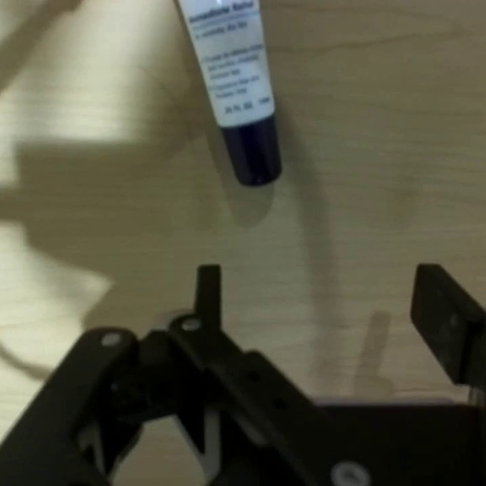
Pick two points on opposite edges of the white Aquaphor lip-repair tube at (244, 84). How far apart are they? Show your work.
Physical span ≈ 2.0 cm
Endpoints: (209, 96), (269, 77)
Span in pixels = √((269 - 209)² + (96 - 77)²) = 63 px
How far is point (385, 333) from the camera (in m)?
0.211
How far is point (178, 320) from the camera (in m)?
0.123
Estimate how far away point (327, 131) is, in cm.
17.4
